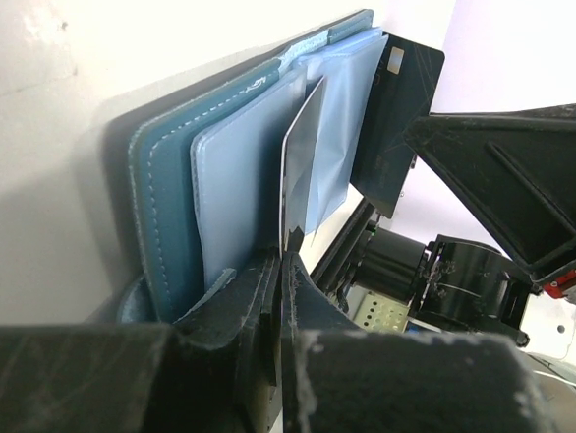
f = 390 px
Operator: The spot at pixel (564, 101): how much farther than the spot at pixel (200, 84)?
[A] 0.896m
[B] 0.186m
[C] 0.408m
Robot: C
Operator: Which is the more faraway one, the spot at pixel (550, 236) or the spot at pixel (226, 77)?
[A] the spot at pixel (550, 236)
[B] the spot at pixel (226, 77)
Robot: A
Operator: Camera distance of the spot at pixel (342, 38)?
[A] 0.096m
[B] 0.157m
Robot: B
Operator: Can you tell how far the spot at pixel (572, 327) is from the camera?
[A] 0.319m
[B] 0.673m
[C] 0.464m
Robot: A
